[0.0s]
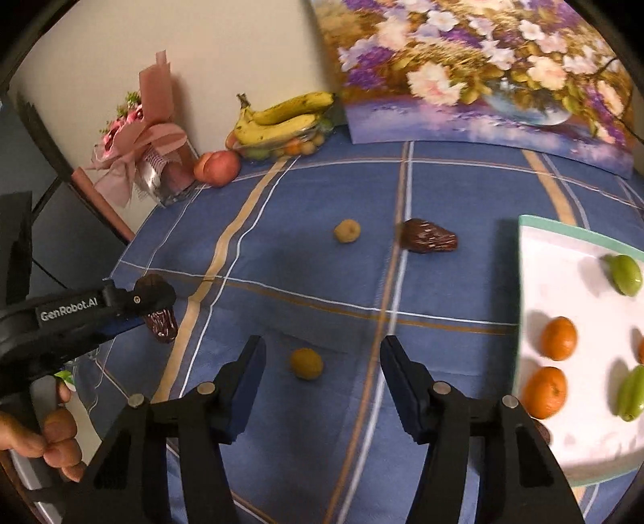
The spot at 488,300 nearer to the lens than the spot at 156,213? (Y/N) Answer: Y
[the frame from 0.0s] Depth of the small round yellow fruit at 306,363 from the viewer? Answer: 0.181 metres
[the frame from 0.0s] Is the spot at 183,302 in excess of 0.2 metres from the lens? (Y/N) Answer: Y
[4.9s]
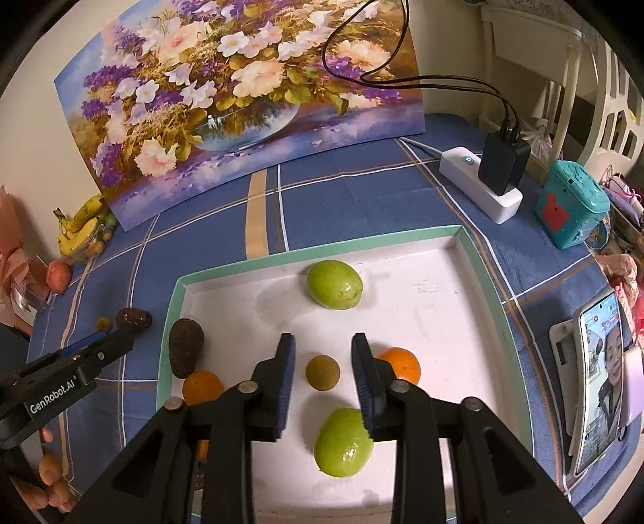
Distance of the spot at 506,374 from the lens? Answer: 0.141 metres
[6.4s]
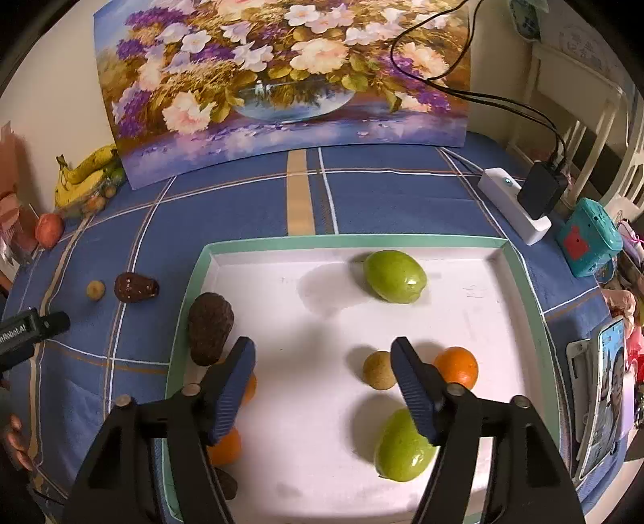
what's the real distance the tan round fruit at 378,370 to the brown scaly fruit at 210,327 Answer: 0.118 metres
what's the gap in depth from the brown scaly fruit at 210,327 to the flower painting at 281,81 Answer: 0.095 metres
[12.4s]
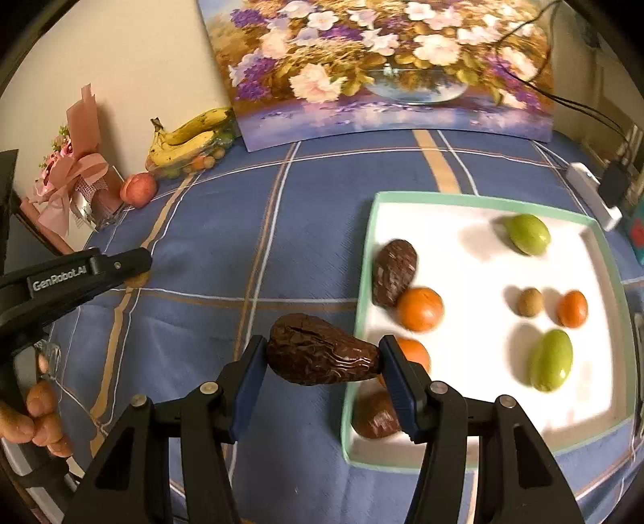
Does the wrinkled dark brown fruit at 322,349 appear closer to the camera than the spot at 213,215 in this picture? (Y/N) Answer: Y
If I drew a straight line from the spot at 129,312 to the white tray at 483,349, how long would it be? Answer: 0.413 metres
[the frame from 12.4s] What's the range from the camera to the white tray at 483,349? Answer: 0.157 metres
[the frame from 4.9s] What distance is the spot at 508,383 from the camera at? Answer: 0.137 metres
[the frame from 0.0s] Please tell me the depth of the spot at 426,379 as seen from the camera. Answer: 0.078 metres
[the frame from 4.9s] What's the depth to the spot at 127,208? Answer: 0.344 metres
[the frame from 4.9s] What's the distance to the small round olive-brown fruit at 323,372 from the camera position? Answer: 0.165 metres
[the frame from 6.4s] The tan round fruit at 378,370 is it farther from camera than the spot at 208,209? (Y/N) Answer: N
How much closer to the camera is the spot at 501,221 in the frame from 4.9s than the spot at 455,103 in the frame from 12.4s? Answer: 0.054 metres
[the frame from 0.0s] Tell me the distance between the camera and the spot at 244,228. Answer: 0.330 metres
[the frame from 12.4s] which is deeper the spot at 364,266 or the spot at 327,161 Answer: the spot at 327,161
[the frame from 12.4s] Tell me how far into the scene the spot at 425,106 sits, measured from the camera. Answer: 0.296 metres
